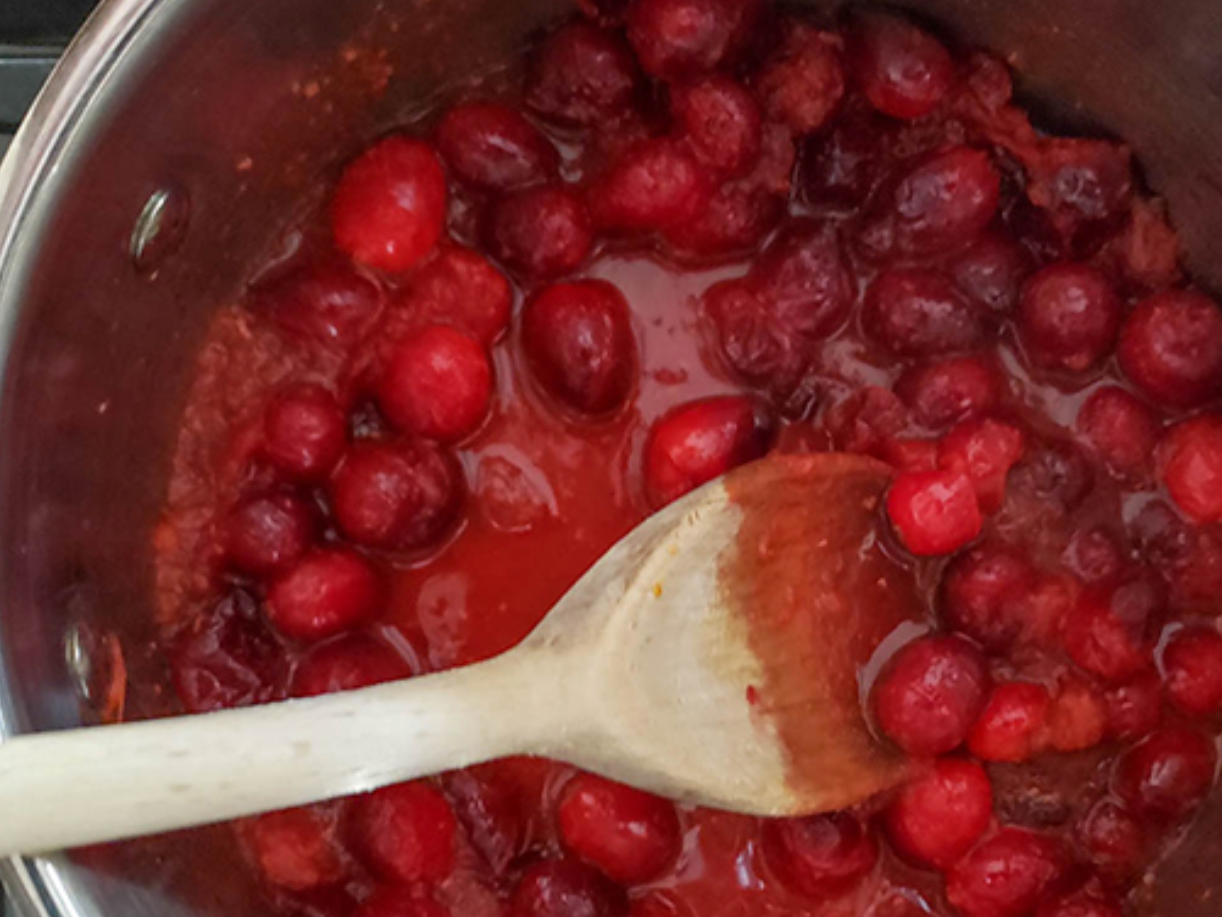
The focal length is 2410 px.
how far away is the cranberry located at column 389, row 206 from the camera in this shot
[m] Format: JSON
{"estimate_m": 0.324}
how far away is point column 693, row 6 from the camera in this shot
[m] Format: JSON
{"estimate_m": 0.315}
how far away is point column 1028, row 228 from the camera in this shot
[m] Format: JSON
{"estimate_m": 0.333}
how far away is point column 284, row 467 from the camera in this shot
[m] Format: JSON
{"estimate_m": 0.326}
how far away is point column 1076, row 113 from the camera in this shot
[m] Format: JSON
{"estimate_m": 0.327}
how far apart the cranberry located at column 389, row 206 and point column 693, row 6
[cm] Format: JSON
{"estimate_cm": 4.9}
